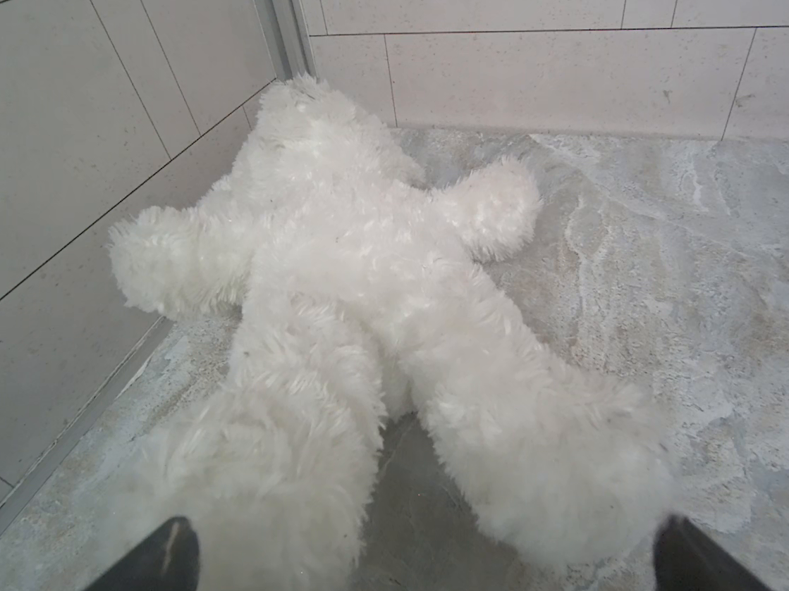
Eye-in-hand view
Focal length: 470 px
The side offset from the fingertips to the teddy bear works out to 14 mm left.
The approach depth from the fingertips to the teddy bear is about 104 mm.
